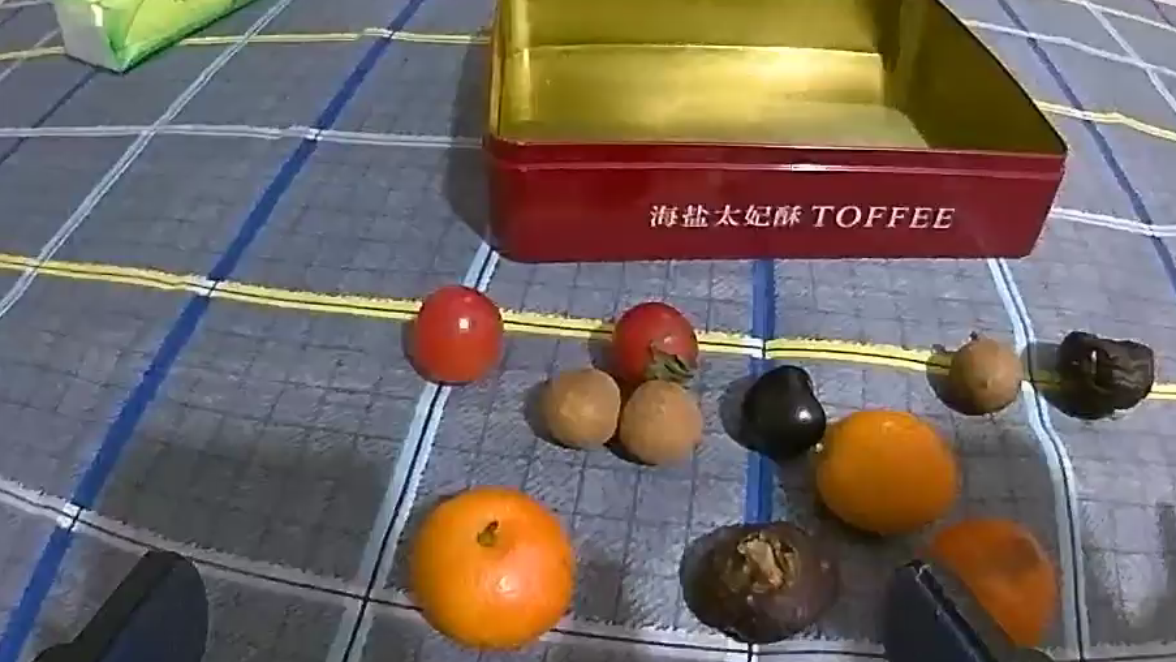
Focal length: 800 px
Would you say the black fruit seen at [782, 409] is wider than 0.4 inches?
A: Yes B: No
A
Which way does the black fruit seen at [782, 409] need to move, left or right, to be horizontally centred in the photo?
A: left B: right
A
